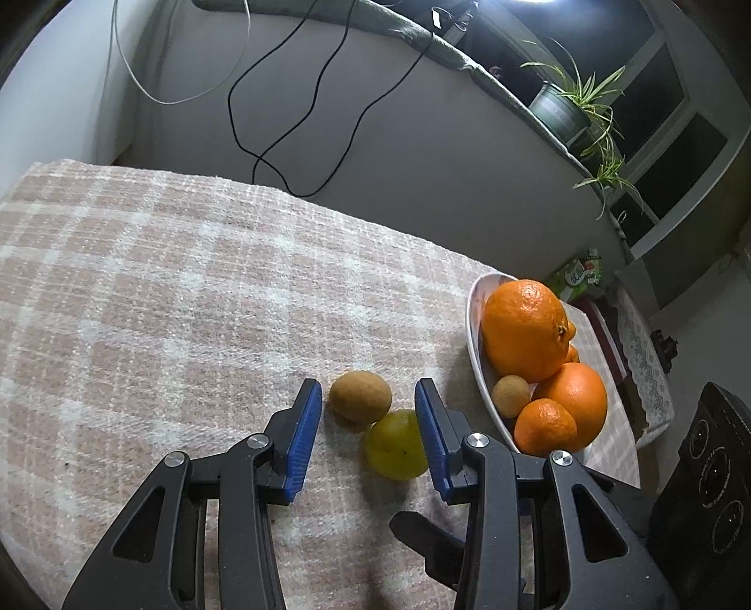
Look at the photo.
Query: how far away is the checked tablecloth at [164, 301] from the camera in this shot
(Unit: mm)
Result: Estimated at 115mm.
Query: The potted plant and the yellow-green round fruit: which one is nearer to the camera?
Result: The yellow-green round fruit is closer to the camera.
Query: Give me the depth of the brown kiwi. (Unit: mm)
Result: It's 123mm away.
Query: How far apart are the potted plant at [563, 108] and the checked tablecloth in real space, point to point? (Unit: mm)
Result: I get 755mm.
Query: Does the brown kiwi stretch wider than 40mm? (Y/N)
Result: N
